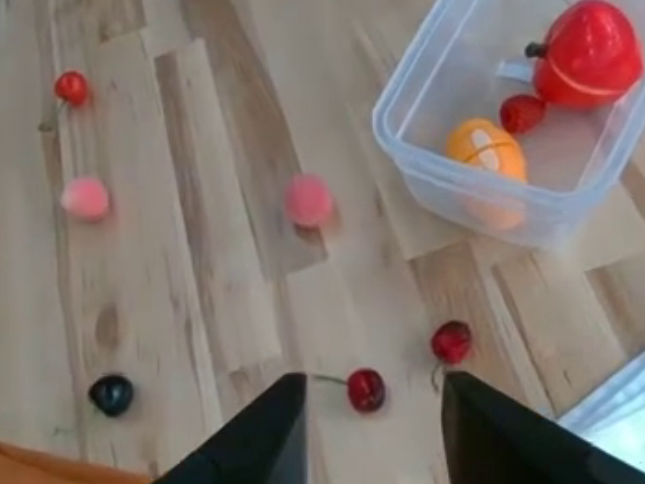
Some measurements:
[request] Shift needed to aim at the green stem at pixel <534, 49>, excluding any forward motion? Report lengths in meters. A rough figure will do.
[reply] 0.11 m to the right / 0.07 m up
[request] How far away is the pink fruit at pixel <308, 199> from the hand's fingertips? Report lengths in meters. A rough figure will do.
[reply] Roughly 0.28 m
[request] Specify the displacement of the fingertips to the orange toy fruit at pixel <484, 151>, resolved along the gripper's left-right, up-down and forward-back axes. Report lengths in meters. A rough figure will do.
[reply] 0.08 m to the right / 0.01 m up / 0.25 m forward
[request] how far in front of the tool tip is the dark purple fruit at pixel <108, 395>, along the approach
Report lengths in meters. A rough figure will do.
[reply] Roughly 0.22 m
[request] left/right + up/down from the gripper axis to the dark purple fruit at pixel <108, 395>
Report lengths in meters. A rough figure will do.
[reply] 0.14 m to the left / 0.13 m down
